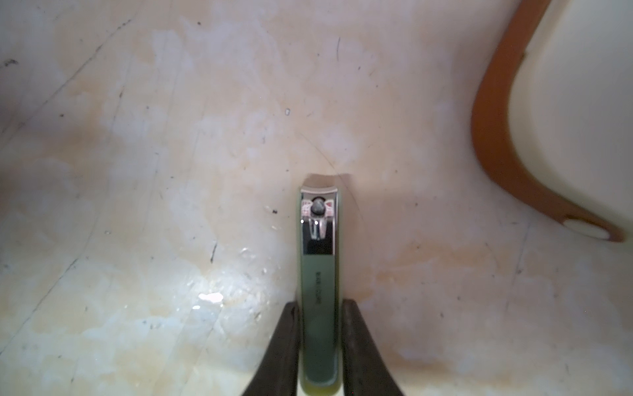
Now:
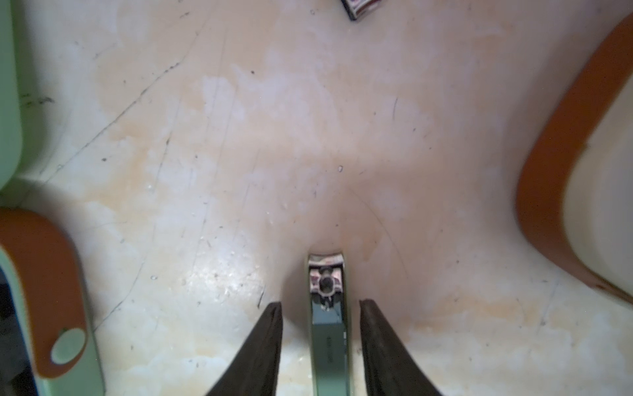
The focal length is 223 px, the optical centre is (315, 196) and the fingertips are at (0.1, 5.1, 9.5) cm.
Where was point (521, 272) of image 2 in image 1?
[487, 214]
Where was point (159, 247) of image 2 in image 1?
[113, 200]
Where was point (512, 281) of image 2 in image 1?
[479, 224]
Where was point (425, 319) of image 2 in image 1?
[388, 270]
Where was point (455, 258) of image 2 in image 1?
[413, 201]
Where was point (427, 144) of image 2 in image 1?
[373, 82]
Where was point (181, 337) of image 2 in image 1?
[135, 295]
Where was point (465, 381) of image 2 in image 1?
[438, 341]
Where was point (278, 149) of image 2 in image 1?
[225, 95]
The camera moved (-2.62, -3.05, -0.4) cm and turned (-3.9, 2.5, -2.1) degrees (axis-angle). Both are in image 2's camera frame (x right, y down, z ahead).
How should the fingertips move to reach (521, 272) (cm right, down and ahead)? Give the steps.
Match in image 1: (487, 214)
Lens distortion: small
Corrected for the turn = (487, 214) rotated by (3.9, -2.5, 2.1) degrees = (471, 204)
Parallax in y = 204 − 272 = -68 px
Pixels from centre = 204 − 196 = 8 px
Depth = (focal length × move down − pixels from centre × move ahead) / parallax = (223 × (-3.05) − 8 × (-0.4)) / (-68) = (-680.15 − (-3.2)) / (-68) = -676.95 / (-68) = 10.0 cm
Right of the camera ≈ 9.2 cm
Down from the camera ≈ 3.2 cm
Offset = (right, down, depth) − fingertips = (9.2, 3.2, 10.0) − (0.1, 5.1, 9.5) = (9.1, -1.9, 0.5) cm
If I closed now, would that point be between the fingertips? no
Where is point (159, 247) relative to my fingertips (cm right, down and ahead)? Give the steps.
Match in image 1: (113, 200)
Lens distortion: small
Corrected for the turn = (113, 200) rotated by (3.9, -2.5, 2.1) degrees = (94, 177)
Parallax in y = 177 − 247 = -70 px
Pixels from centre = 177 − 196 = -19 px
Depth = (focal length × move down − pixels from centre × move ahead) / parallax = (223 × (-3.05) − (-19) × (-0.4)) / (-70) = (-680.15 − 7.6) / (-70) = -687.75 / (-70) = 9.8 cm
Right of the camera = (x − centre x) × depth / focal length = (159 − 315) × 9.8 / 223 = -6.9 cm
Down from the camera = (y − centre y) × depth / focal length = (247 − 196) × 9.8 / 223 = 2.2 cm
Offset = (right, down, depth) − fingertips = (-6.9, 2.2, 9.8) − (0.1, 5.1, 9.5) = (-7.0, -2.9, 0.3) cm
If I closed now, would that point be between the fingertips? no
